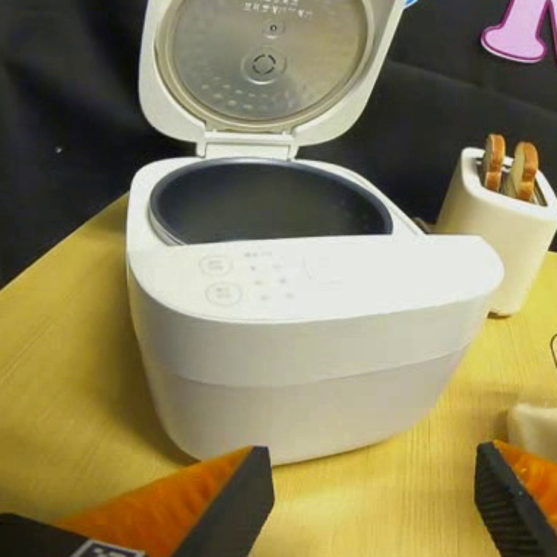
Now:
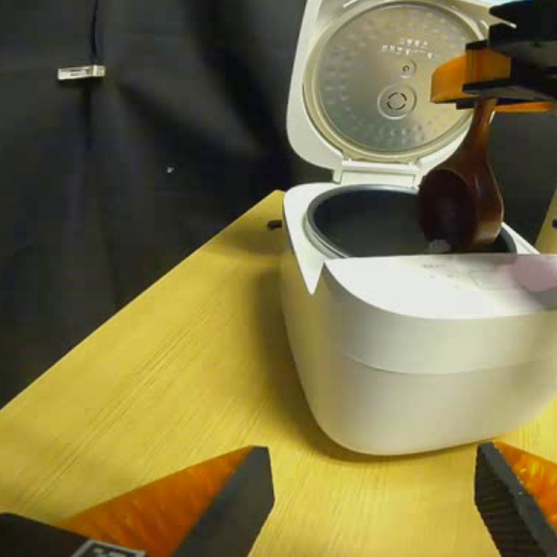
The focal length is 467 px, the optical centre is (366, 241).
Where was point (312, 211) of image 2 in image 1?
[158, 192]
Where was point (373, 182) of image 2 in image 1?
[240, 154]
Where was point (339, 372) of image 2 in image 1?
[166, 382]
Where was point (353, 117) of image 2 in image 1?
[215, 84]
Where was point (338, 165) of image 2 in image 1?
[201, 138]
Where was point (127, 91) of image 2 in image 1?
[16, 69]
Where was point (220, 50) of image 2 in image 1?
[106, 21]
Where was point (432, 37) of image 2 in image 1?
out of view
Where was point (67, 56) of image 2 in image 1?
out of view
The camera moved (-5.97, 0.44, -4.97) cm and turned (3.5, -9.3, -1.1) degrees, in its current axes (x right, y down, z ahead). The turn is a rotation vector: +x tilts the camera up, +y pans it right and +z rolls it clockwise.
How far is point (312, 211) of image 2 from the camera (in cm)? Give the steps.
In image 1: (158, 192)
Lens distortion: too large to triangulate
Depth ≈ 44.0 cm
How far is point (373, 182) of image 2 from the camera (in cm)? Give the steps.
In image 1: (240, 154)
Lens distortion: too large to triangulate
Depth ≈ 53.7 cm
